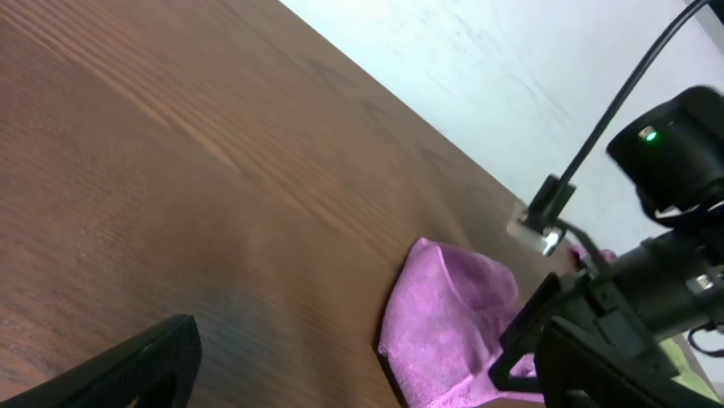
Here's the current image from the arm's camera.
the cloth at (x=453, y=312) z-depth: 311 mm
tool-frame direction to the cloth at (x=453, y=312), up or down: down
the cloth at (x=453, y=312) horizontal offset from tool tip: right 76 mm
